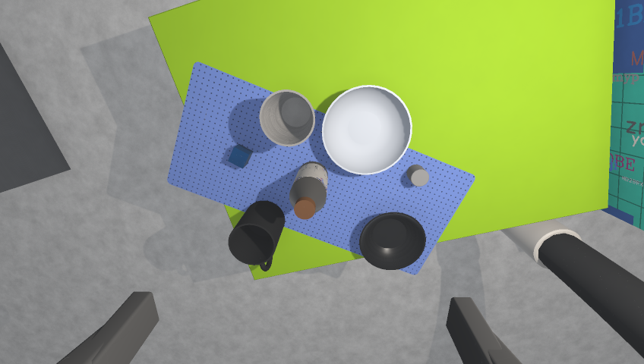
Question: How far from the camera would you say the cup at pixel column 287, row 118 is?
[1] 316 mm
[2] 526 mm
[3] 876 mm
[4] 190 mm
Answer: 2

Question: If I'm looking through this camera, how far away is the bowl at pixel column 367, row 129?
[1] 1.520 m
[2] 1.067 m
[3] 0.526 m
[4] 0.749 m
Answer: 3

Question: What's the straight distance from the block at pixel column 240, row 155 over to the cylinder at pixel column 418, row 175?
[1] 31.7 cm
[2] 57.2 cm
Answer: 1

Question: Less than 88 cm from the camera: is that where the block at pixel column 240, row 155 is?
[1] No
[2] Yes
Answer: 2

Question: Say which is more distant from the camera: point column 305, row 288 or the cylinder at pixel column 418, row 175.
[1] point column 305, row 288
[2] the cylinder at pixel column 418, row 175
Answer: 1

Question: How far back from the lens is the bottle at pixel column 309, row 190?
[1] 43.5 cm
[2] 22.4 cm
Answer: 1

